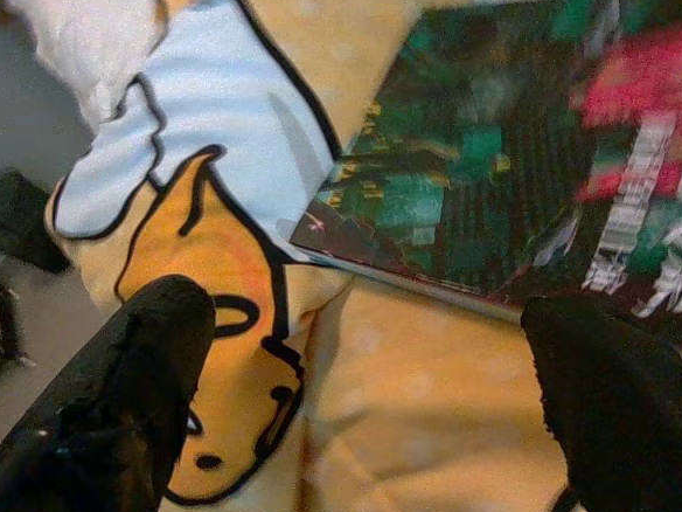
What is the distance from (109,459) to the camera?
0.197 feet

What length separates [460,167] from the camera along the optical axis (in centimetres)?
18.8

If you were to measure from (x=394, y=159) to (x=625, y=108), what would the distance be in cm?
8.7

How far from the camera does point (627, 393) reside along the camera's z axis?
0.069 m

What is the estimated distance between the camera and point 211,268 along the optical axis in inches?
8.08

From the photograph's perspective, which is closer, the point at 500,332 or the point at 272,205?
the point at 500,332

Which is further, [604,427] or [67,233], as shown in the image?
[67,233]

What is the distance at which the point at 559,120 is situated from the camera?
18.0cm

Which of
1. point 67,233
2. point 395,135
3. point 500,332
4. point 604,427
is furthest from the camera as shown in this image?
point 67,233

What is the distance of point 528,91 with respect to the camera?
0.193m

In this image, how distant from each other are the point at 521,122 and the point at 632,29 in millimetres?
56

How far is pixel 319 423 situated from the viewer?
0.185m

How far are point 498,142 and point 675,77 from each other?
61 mm

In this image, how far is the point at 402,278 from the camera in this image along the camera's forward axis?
0.180 metres

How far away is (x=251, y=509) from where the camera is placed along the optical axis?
7.42 inches

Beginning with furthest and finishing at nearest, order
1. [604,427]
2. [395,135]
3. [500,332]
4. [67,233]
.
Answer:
[67,233] → [395,135] → [500,332] → [604,427]

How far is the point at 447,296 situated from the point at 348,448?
69mm

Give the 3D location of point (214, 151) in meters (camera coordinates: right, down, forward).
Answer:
(-0.061, -0.051, 0.228)

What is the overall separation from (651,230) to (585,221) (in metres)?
0.018

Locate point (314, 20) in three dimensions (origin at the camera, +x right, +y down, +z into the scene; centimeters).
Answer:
(-1.3, -11.9, 23.9)

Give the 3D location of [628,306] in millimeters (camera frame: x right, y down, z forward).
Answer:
(86, 15, 141)

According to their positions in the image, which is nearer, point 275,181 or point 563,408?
point 563,408

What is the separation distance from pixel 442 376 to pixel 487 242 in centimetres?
5.1
